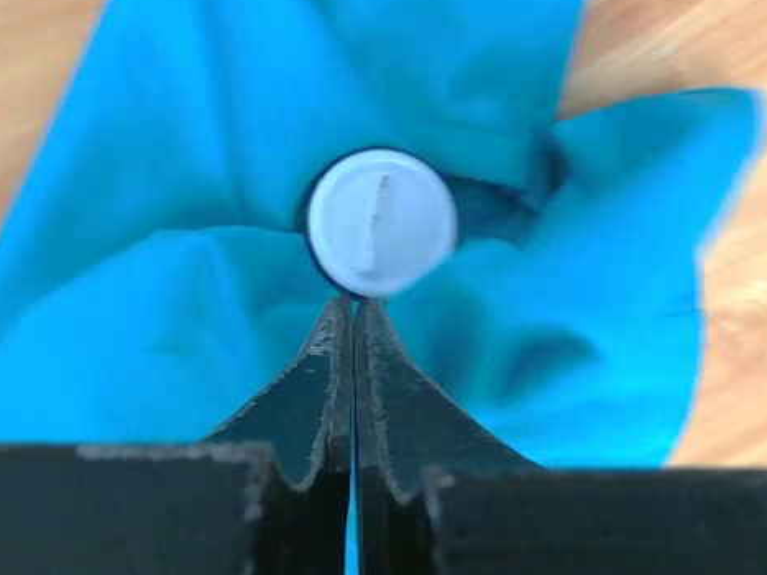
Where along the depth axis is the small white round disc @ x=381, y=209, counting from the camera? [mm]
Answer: 208 millimetres.
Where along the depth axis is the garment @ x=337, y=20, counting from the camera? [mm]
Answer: 204 millimetres.
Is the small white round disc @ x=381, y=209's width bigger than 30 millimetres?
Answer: Yep
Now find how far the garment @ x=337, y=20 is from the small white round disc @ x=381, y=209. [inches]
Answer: About 2.2 inches, straight-line.
